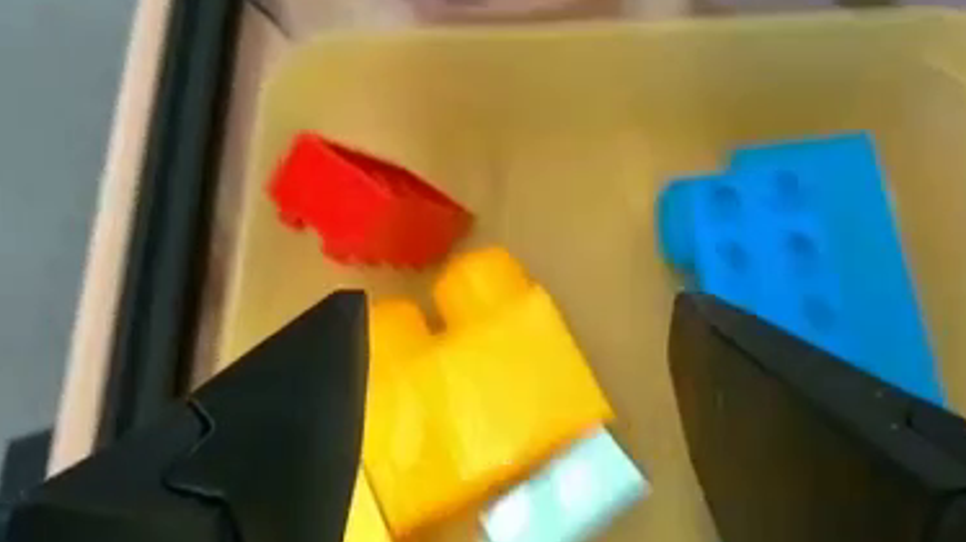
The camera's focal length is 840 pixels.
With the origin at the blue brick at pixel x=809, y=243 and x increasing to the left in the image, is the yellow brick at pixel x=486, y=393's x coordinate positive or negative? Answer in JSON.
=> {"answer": "positive"}
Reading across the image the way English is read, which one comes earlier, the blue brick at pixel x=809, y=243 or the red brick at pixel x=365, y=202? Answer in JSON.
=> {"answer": "the red brick"}
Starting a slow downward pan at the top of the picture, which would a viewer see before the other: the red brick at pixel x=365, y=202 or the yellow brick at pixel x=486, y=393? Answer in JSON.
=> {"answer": "the red brick"}
